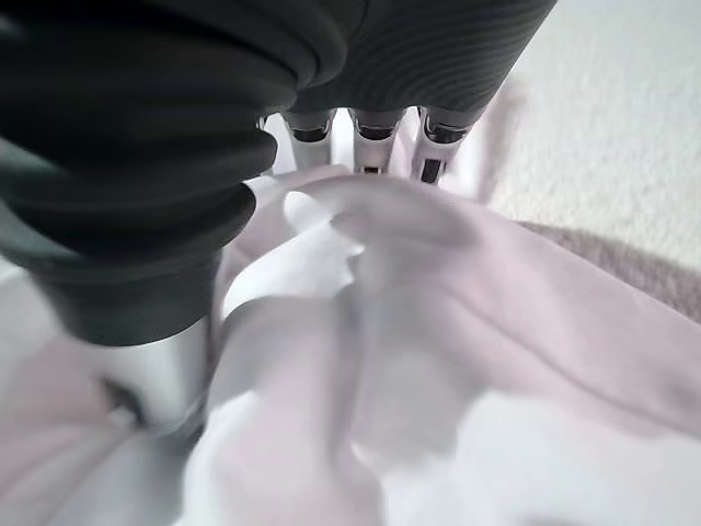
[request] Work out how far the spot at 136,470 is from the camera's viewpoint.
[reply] 8.8 cm.
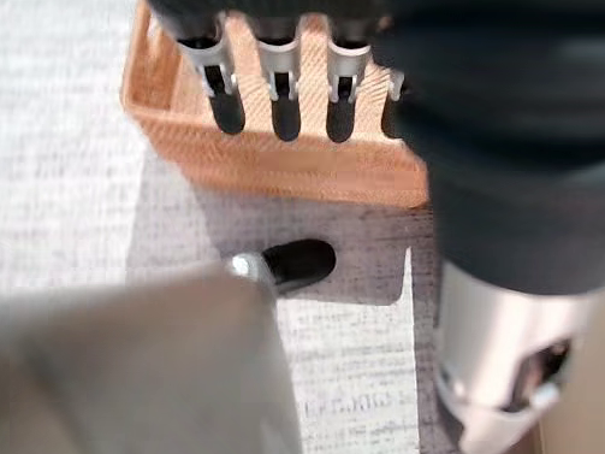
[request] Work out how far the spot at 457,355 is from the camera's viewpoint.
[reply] 11.5 cm.
